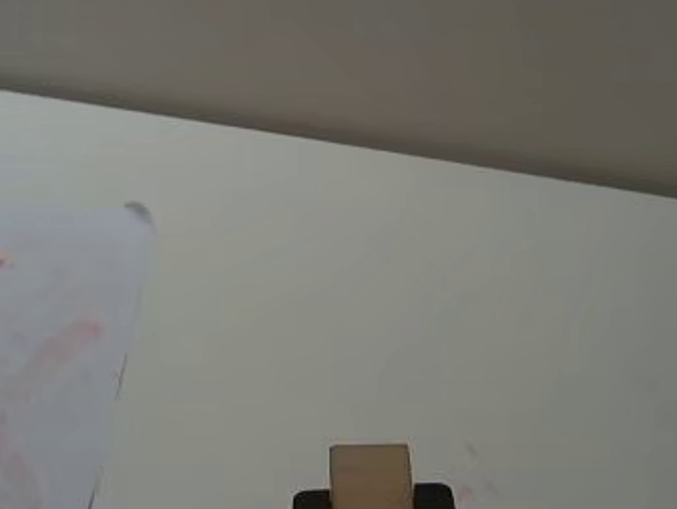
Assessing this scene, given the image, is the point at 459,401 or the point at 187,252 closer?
the point at 459,401

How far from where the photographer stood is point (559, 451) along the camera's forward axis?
26.2 cm

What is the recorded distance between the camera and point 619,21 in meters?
0.32

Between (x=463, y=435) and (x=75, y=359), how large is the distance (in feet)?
0.46

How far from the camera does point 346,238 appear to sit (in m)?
0.33

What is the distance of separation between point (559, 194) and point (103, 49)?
221 millimetres

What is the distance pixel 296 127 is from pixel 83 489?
0.665ft

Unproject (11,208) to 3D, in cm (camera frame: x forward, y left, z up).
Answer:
(33.5, 13.7, 1.9)

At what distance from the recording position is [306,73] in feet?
1.20

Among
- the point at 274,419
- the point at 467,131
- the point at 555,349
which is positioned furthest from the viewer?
the point at 467,131

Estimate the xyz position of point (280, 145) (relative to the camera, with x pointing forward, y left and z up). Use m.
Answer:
(0.371, 0.027, 0.050)

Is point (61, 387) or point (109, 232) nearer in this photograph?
point (61, 387)

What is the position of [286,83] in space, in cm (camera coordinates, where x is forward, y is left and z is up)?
(37.1, 2.4, 7.8)

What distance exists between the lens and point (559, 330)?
0.30 meters

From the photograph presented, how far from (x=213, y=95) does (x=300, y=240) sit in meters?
0.10

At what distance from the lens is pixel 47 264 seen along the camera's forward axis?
31.3 centimetres

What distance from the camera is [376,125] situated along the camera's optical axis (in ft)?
1.23

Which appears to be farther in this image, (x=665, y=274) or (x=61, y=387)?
(x=665, y=274)

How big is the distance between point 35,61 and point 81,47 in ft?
0.09

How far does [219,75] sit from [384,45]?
0.08m

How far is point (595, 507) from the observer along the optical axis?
24.7 cm

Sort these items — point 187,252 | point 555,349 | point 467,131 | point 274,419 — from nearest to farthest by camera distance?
point 274,419, point 555,349, point 187,252, point 467,131

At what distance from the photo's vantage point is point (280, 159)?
36.4 centimetres
